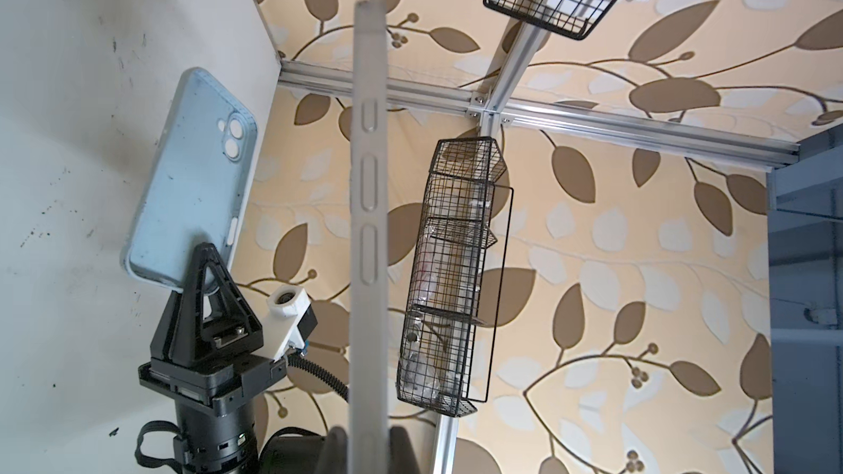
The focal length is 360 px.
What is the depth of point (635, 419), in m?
0.592
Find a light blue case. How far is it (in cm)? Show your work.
Location: (191, 204)
Endpoints: (166, 286), (230, 94)
Apparent size = sqrt((230 - 166)^2 + (286 - 94)^2) = 202 px
True size ≈ 16.1 cm
Distance = focal length * true size / apparent size = 360 * 16.1 / 202 = 28.7 cm
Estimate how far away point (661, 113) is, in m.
0.630
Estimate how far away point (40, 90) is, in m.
0.254
